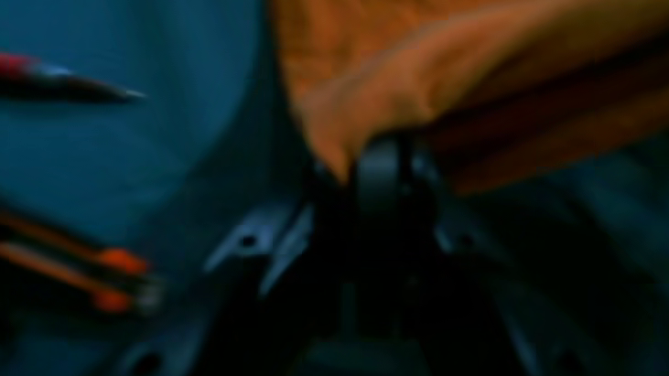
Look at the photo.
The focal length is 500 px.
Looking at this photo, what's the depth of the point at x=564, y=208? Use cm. 29.2 centimetres
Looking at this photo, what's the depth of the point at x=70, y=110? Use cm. 30.1 centimetres
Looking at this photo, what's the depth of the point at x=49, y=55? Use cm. 31.0 centimetres
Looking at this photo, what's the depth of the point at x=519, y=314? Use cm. 6.6 centimetres
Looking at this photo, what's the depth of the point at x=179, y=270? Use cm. 27.7 centimetres
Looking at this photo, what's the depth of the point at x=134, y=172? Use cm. 29.2 centimetres
